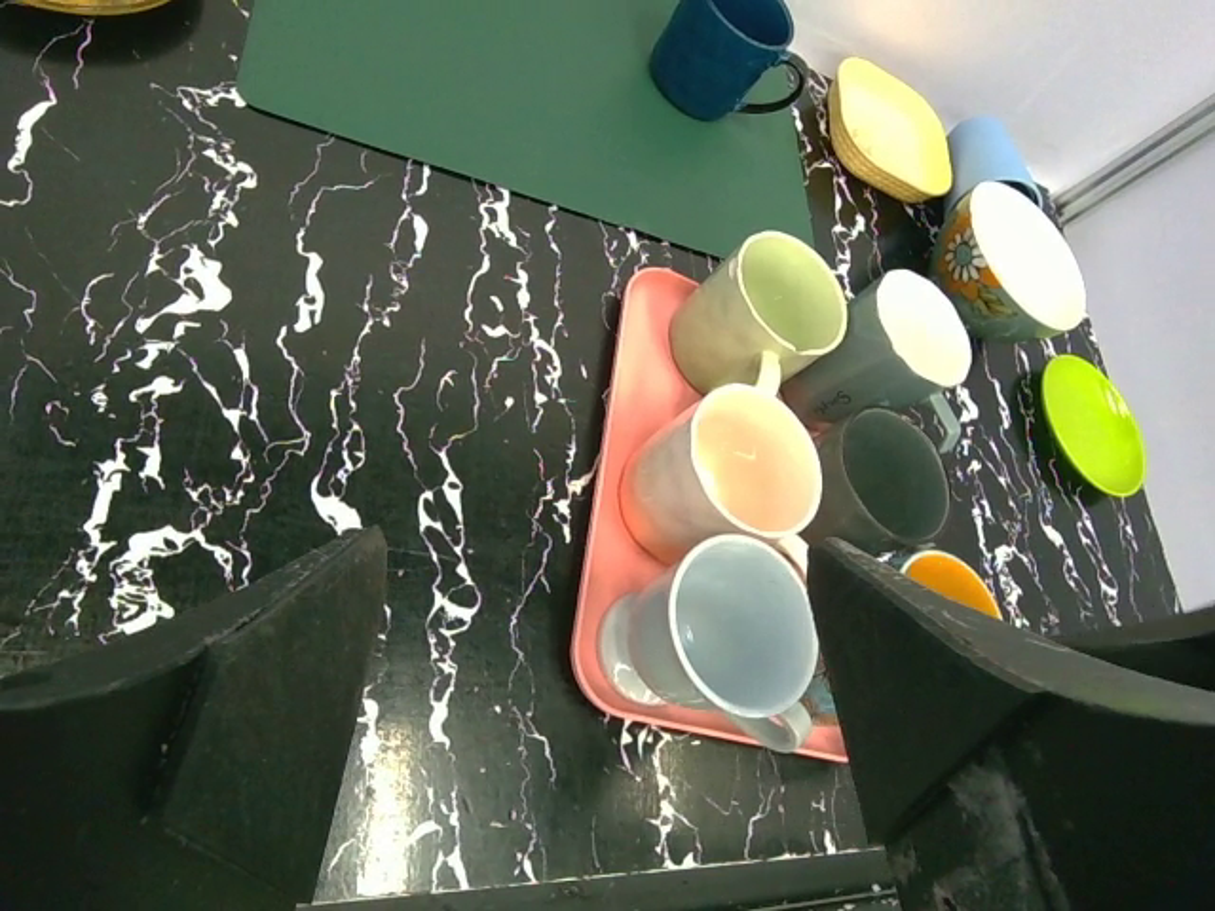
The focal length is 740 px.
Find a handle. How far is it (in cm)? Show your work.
Position in the image: (783, 731)
Edges: (750, 736), (812, 724)
Apparent size = √((812 − 750)² + (736 − 724)²) = 63 px
Physical size ≈ 3.1 cm
Depth = focal length × physical size ÷ apparent size = 740 × 3.1 ÷ 63 = 36.4 cm
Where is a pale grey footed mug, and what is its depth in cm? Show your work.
Position in the image: (714, 636)
Edges: (695, 708), (753, 540)
Apparent size = √((753 − 695)² + (708 − 540)²) = 178 px
Physical size ≈ 8.6 cm
Depth = focal length × physical size ÷ apparent size = 740 × 8.6 ÷ 178 = 35.8 cm
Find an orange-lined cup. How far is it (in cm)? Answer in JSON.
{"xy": [938, 570], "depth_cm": 40.4}
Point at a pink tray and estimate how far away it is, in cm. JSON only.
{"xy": [648, 393], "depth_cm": 49.2}
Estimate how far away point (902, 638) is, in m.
0.106
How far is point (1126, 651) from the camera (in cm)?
25.1
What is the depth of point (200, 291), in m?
0.382
